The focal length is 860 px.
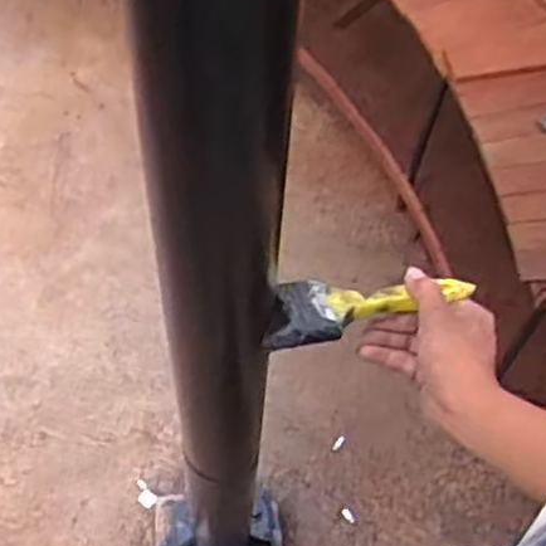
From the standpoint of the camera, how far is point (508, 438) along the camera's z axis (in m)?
0.64

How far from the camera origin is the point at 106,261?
1.79m

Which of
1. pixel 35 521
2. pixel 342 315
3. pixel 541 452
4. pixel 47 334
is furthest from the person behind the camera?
pixel 47 334

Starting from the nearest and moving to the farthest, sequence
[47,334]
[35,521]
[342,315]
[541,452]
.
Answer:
[541,452] → [342,315] → [35,521] → [47,334]

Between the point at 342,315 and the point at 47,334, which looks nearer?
the point at 342,315

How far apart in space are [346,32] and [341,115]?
228mm

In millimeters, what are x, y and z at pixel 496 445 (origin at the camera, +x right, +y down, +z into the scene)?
(168, 131, 650)

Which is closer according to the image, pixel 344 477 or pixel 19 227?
pixel 344 477

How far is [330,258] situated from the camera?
186.2 centimetres

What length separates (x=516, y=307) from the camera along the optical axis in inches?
70.89

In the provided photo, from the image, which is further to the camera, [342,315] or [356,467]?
[356,467]

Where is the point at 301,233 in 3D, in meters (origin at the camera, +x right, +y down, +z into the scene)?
(0.060, -0.084, 1.882)

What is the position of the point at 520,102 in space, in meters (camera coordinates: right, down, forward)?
(0.383, -0.262, 1.404)

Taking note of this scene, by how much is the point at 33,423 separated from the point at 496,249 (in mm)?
1007

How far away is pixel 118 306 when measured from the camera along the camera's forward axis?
173.7 cm

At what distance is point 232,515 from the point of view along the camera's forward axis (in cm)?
134.5

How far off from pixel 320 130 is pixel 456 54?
0.60m

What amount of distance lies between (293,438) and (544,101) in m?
0.71

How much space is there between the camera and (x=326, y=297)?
0.72 m

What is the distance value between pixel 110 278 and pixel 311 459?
0.56 m

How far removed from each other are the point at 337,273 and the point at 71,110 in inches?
29.34

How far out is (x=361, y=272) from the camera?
1.85m

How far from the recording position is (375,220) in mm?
1907
